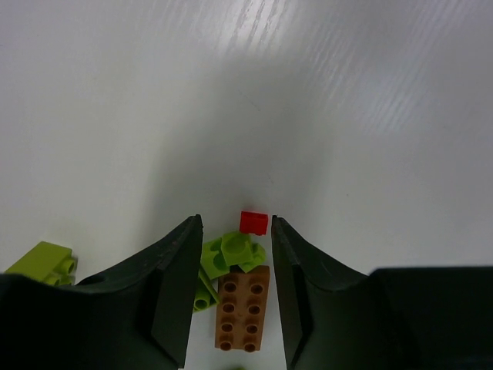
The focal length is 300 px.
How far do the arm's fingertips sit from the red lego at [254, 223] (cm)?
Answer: approximately 2.7 centimeters
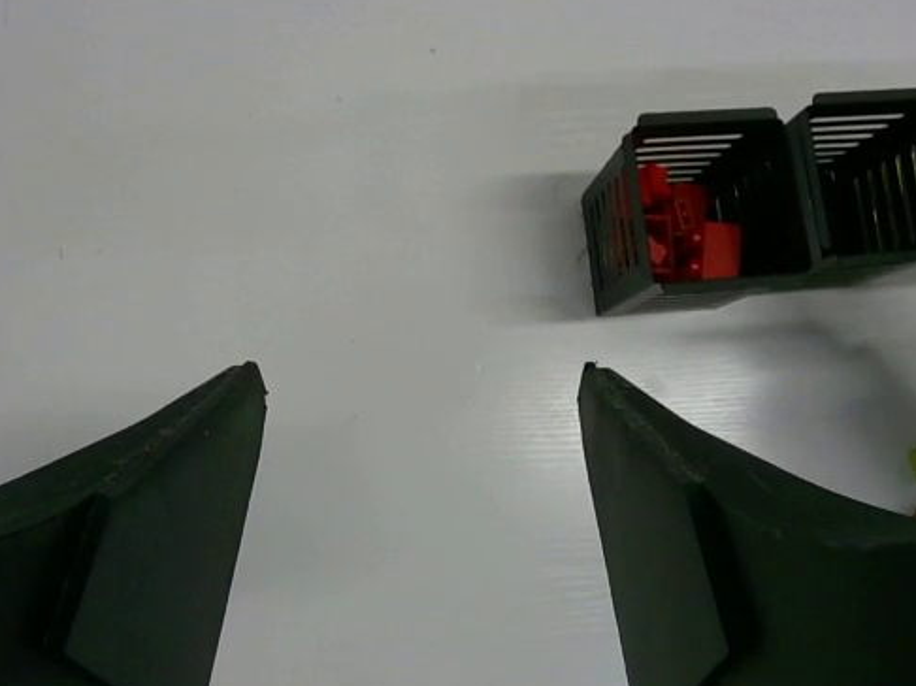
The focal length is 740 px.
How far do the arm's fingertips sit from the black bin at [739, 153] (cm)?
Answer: approximately 29.7 centimeters
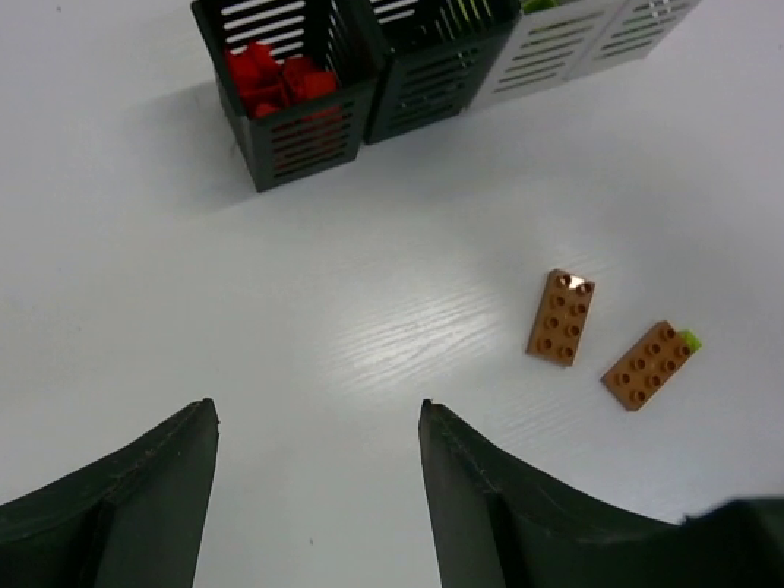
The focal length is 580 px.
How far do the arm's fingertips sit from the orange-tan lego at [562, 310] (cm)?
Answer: approximately 30.4 centimeters
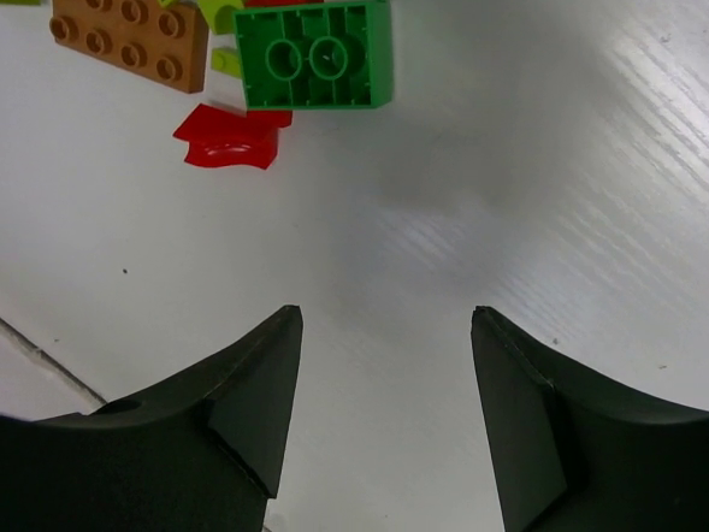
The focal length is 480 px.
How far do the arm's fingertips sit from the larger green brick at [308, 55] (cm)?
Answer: approximately 8.9 centimeters
